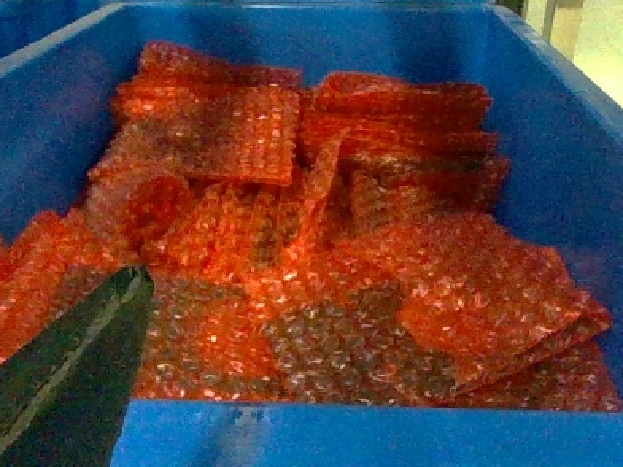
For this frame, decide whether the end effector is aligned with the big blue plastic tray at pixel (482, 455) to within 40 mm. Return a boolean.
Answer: false
